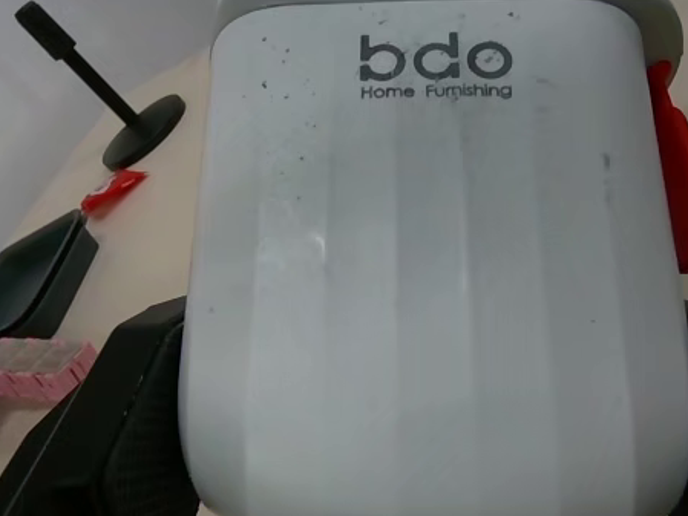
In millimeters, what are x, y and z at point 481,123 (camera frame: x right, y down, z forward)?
(17, -16, 72)

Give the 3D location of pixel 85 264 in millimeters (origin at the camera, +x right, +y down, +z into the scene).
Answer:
(-195, 5, 459)

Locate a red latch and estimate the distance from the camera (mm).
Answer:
[685,189], 85 mm

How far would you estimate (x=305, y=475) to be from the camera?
0.06m

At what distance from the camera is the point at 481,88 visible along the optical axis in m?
0.07

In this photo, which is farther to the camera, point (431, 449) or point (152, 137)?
point (152, 137)

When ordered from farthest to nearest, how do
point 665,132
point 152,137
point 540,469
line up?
point 152,137 > point 665,132 > point 540,469

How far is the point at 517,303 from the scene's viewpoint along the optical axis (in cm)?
6.4

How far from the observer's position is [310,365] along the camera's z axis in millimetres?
64

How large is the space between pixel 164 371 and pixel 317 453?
0.89 inches

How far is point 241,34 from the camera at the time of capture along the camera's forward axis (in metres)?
0.09

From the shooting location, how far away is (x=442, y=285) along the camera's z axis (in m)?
0.07

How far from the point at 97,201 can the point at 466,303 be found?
51.5 centimetres

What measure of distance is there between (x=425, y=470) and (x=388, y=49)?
0.05 metres

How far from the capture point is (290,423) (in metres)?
0.06

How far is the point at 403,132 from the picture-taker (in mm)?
73
